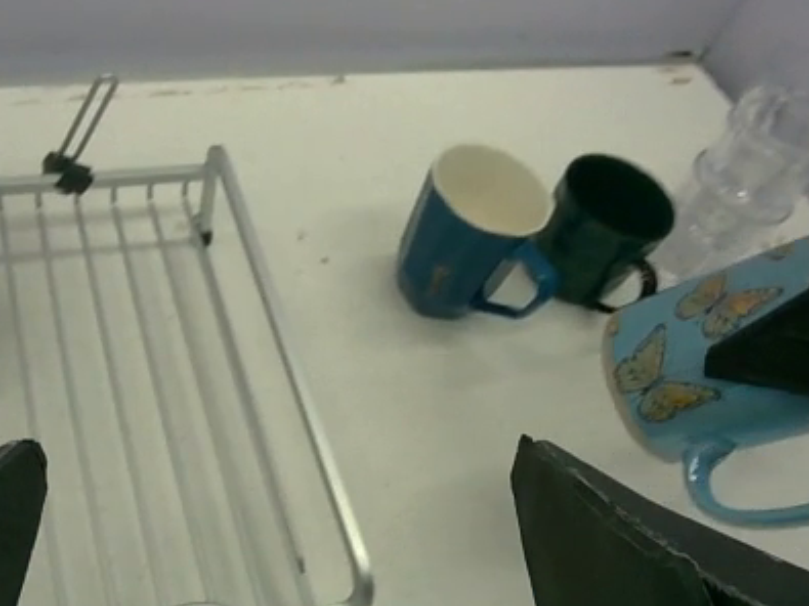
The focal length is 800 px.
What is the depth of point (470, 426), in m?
0.54
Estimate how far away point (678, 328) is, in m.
0.36
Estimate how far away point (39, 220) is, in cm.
55.5
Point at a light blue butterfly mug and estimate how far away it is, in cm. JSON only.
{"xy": [693, 416], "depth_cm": 35.4}
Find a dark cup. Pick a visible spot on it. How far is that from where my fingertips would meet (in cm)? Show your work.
Where the fingertips would meet: at (271, 493), depth ~ 14.8 cm
Dark cup: at (605, 230), depth ~ 55.8 cm
Ahead = object depth - fingertip depth = 55.8 - 14.8 = 41.0 cm
Right of the fingertips ~ 21.1 cm
Down from the fingertips ~ -11.6 cm
Straight-line distance = sqrt(ahead**2 + right**2 + down**2) = sqrt(41.0**2 + 21.1**2 + (-11.6)**2) = 47.5 cm
